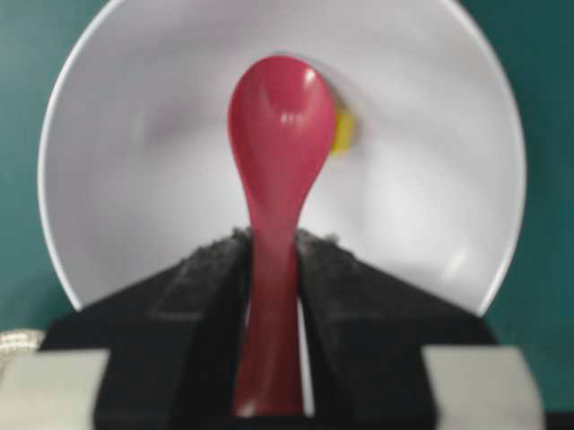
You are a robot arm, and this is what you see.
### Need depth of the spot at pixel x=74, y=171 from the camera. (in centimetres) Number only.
19

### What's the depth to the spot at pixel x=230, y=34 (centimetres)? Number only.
21

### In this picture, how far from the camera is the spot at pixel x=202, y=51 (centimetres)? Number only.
21

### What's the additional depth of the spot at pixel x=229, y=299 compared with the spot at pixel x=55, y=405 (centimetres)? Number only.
4

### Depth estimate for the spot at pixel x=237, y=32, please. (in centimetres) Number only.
21

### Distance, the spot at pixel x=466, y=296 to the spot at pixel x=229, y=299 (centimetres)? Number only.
12

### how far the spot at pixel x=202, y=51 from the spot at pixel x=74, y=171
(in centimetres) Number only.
6

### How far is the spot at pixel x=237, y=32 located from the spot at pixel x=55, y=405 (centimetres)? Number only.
17

